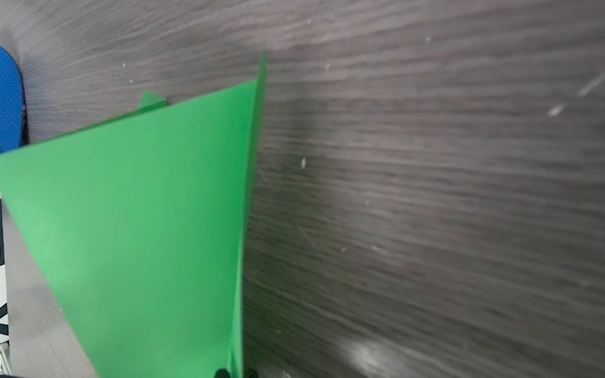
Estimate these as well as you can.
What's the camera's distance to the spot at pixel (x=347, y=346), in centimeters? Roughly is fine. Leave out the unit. 9
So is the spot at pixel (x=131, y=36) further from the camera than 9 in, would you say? No.
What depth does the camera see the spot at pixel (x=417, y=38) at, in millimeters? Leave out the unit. 82
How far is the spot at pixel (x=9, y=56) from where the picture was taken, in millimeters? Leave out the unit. 269
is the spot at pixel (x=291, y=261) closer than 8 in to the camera Yes.
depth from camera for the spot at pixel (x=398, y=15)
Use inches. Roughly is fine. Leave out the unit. 3
